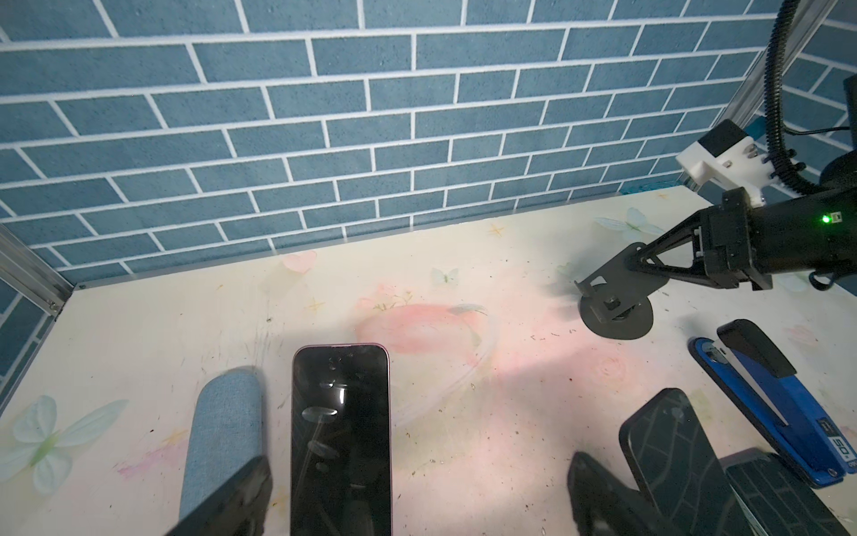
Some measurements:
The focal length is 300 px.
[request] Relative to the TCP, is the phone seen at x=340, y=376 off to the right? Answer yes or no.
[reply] no
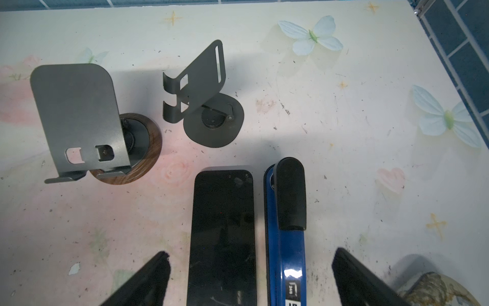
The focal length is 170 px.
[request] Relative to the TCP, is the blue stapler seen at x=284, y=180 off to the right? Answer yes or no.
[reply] yes
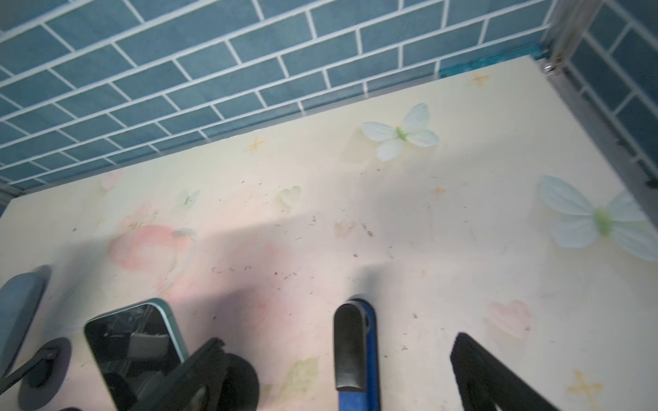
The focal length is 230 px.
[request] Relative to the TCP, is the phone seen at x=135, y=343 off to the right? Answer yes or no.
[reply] no
